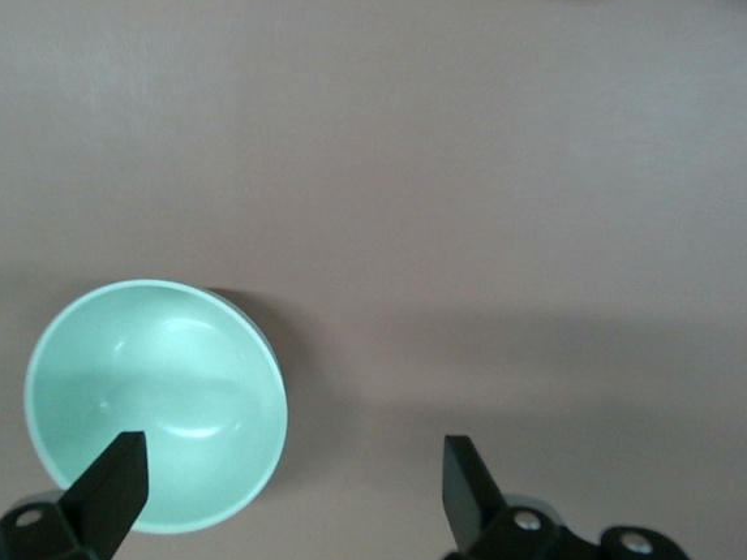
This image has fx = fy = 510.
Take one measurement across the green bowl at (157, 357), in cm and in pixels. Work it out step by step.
Real span ≈ 13.7 cm
Edges: (42, 335), (274, 467)
Span in the image = √((274 - 42)² + (467 - 335)²) = 267 px
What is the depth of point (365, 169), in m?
0.287
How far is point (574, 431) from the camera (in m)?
0.303
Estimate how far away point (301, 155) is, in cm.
28.8
